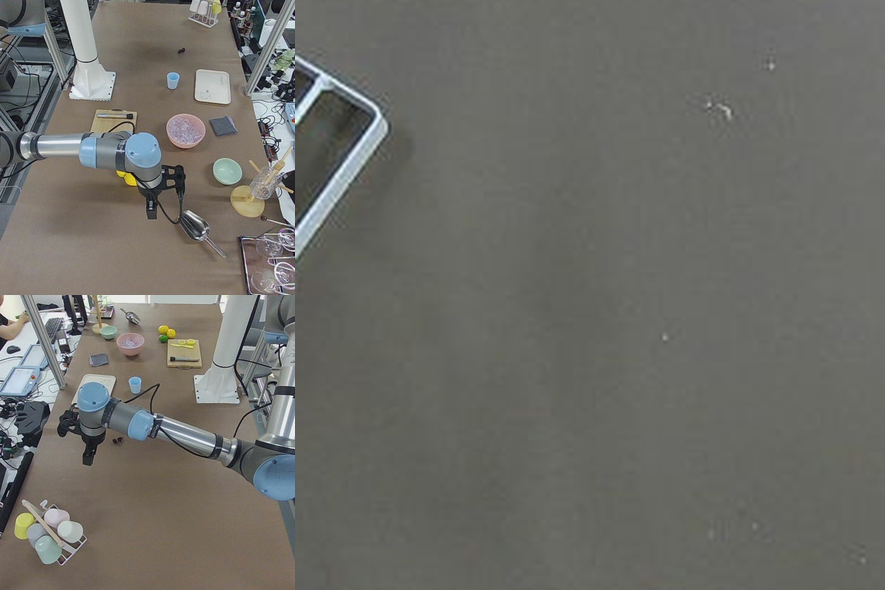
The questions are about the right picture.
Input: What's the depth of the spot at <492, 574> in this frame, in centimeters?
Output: 46.6
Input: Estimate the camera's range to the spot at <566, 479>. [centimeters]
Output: 47.2
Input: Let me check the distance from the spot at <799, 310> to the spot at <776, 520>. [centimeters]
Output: 7.8
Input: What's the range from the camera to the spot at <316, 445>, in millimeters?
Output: 479
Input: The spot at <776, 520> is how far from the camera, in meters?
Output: 0.466
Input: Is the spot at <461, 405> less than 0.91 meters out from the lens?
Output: Yes
